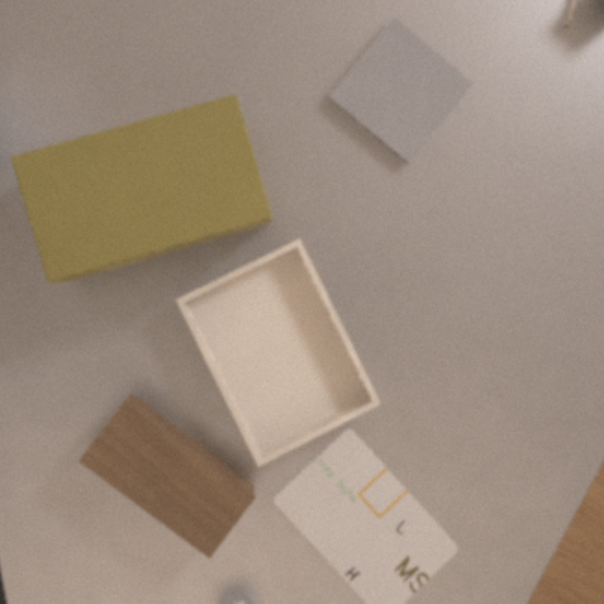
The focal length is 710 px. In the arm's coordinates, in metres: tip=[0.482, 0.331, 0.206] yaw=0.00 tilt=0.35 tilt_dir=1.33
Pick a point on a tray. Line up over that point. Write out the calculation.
Tray: at (278, 352)
Going straight down, the gripper lands at: (271, 355)
Gap right in the image ≈ 0.004 m
Gap up in the image ≈ 0.001 m
Image right, in the arm's axes = (cos(yaw), sin(yaw)) = (cos(0.00), sin(0.00)) = (1.000, 0.000)
Image up, in the arm's axes = (-sin(yaw), cos(yaw)) = (0.000, 1.000)
Move = gap right · image right + gap up · image up = 0.004 · (1.000, 0.000) + 0.001 · (0.000, 1.000) = (0.004, 0.001) m
Target = tip + move = (0.482, 0.331) + (0.004, 0.001) = (0.486, 0.332) m
Distance to move = √(0.004² + 0.001²) = 0.004 m
Lined up before the move (within 0.02 m)? 0.004 < 0.02, so yes
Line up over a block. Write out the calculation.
Block: at (169, 475)
Going straight down, the gripper lands at: (271, 355)
Gap right in the image ≈ -0.050 m
Gap up in the image ≈ -0.053 m
Image right, in the arm's axes = (cos(yaw), sin(yaw)) = (cos(0.00), sin(0.00)) = (1.000, 0.000)
Image up, in the arm's axes = (-sin(yaw), cos(yaw)) = (0.000, 1.000)
Move = gap right · image right + gap up · image up = -0.050 · (1.000, 0.000) + (-0.053) · (0.000, 1.000) = (-0.050, -0.053) m
Target = tip + move = (0.482, 0.331) + (-0.050, -0.053) = (0.432, 0.278) m
Distance to move = √((-0.050)² + (-0.053)²) = 0.073 m
Lined up before the move (within 0.02 m)? 0.073 ≥ 0.02, so no
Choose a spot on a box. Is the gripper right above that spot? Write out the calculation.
Box: at (141, 189)
Going straight down, the gripper lands at: (271, 355)
Gap right in the image ≈ -0.057 m
Gap up in the image ≈ 0.081 m
Image right, in the arm's axes = (cos(yaw), sin(yaw)) = (cos(0.00), sin(0.00)) = (1.000, 0.000)
Image up, in the arm's axes = (-sin(yaw), cos(yaw)) = (0.000, 1.000)
Move = gap right · image right + gap up · image up = -0.057 · (1.000, 0.000) + 0.081 · (0.000, 1.000) = (-0.057, 0.081) m
Target = tip + move = (0.482, 0.331) + (-0.057, 0.081) = (0.425, 0.412) m
Distance to move = √((-0.057)² + 0.081²) = 0.099 m
Lined up (within 0.02 m)? 0.099 ≥ 0.02, so no
